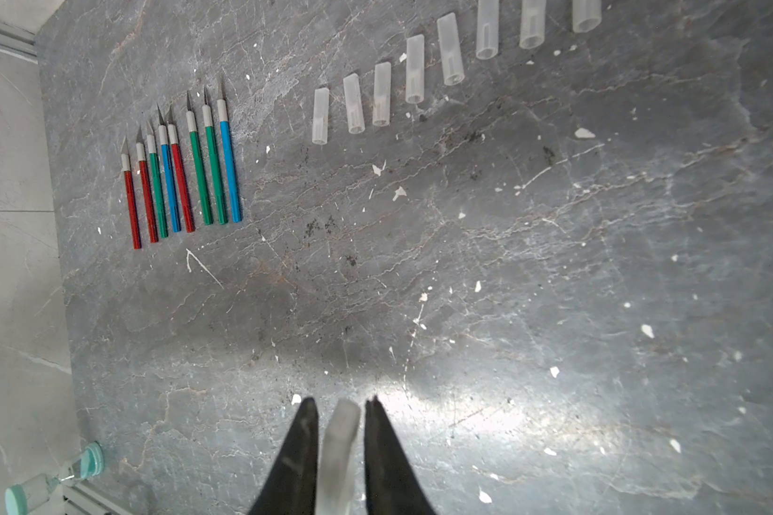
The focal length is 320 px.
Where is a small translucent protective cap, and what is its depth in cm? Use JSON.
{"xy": [447, 29], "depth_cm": 20.5}
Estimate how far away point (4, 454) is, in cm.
50.9
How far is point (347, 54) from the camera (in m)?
0.248
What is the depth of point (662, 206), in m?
0.164
